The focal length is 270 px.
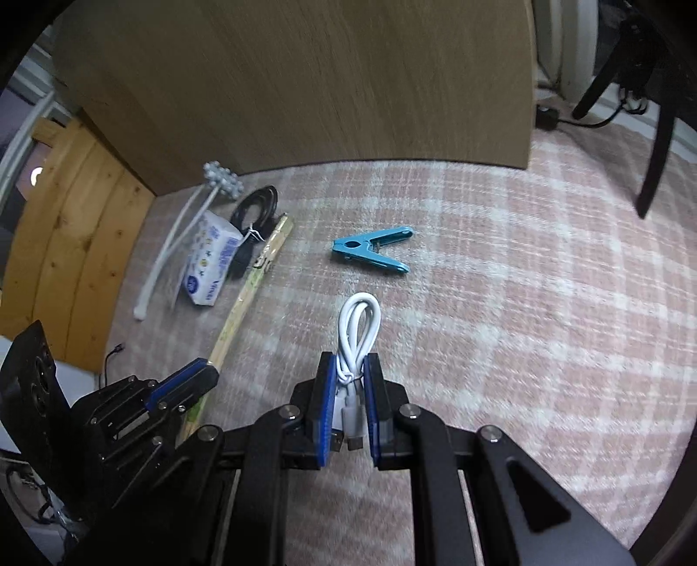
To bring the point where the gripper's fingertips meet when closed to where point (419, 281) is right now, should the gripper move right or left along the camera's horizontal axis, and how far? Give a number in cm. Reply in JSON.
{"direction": "right", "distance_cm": 3.8}

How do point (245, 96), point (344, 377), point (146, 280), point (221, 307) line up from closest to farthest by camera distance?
point (344, 377) → point (245, 96) → point (221, 307) → point (146, 280)

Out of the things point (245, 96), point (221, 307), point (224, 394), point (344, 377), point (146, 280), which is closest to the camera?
point (344, 377)

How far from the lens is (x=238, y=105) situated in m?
0.149

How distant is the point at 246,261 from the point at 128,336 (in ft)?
0.829

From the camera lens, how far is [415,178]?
16.5 cm

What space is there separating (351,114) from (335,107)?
0.011 meters

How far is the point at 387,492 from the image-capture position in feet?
0.380

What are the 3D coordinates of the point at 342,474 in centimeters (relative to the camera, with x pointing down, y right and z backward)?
(10.9, -0.4, -12.9)

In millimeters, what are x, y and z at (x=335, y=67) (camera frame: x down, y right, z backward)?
(-123, -8, -111)

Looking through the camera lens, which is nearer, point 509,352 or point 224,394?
point 509,352

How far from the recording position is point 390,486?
0.117 meters

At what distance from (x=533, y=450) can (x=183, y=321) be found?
0.970ft

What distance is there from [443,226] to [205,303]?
0.199 metres

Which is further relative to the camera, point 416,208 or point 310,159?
point 310,159

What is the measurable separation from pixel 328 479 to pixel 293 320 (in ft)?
0.355

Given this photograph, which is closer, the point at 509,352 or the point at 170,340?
the point at 509,352

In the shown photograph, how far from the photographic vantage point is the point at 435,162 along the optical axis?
0.533ft

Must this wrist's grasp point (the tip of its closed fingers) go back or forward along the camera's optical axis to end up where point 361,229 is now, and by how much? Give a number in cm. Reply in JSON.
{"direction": "forward", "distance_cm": 4.2}

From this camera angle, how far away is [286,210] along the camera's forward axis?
0.673 feet

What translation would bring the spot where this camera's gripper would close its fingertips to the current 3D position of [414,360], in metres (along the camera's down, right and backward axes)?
(0.001, 0.033, -0.005)

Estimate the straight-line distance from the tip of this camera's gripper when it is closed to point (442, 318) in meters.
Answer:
0.052

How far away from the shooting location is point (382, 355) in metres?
0.143

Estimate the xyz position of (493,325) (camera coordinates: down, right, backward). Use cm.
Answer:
(1.9, 7.4, -12.3)

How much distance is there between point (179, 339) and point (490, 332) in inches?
10.37

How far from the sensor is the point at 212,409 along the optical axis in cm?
18.0

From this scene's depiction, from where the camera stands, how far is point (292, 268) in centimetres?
19.3
